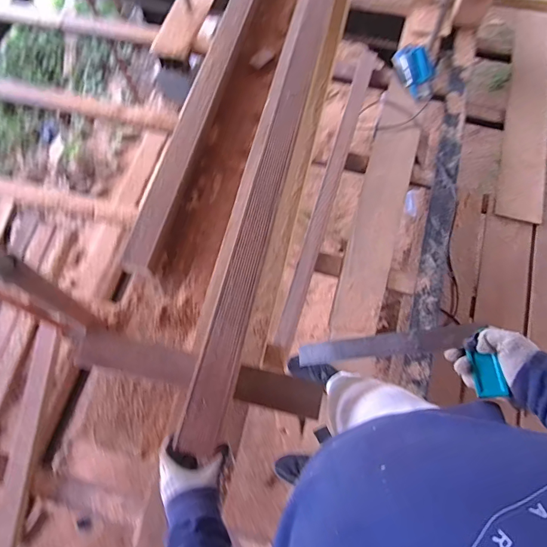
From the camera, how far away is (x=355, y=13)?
2.270 metres

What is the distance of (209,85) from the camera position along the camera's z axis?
40.68 inches

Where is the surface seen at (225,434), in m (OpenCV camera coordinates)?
(-0.088, 0.294, 0.702)

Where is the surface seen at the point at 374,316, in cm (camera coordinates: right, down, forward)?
(37.7, 15.9, 143.2)

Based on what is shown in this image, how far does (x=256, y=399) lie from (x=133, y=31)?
2.526 m

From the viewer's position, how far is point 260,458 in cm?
209.8

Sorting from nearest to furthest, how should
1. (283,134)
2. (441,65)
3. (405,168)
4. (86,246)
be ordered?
(283,134) < (405,168) < (441,65) < (86,246)

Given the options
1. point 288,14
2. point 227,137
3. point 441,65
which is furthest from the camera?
point 441,65

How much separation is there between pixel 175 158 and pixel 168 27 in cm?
147.1

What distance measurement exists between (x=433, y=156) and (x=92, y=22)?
2092mm

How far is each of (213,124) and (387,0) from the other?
5.694 ft

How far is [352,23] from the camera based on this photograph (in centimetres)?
235.1

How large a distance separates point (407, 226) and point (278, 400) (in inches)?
80.60

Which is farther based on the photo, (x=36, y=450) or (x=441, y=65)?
(x=441, y=65)

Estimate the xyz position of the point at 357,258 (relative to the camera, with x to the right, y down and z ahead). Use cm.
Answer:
(32.7, -5.7, 149.6)

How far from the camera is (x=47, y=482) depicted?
4.323 feet

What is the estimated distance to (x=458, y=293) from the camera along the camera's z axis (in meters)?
1.563

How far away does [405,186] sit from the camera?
166.8 centimetres

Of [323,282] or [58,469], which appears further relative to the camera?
[323,282]

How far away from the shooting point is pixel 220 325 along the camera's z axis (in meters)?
0.703

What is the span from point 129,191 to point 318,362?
242.1cm

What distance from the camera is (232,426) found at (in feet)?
2.320

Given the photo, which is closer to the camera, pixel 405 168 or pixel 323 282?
pixel 405 168
